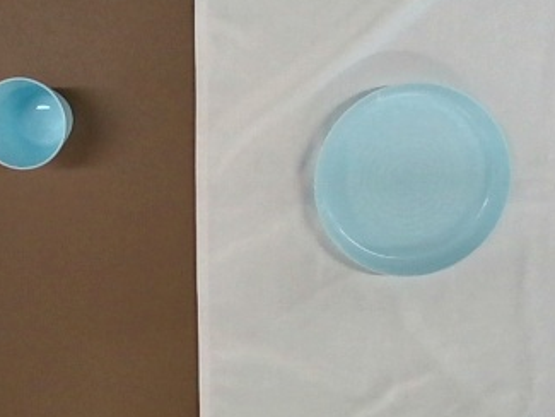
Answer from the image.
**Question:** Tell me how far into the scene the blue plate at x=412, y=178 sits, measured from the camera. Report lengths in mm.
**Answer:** 631

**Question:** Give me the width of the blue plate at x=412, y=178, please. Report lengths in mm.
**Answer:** 189

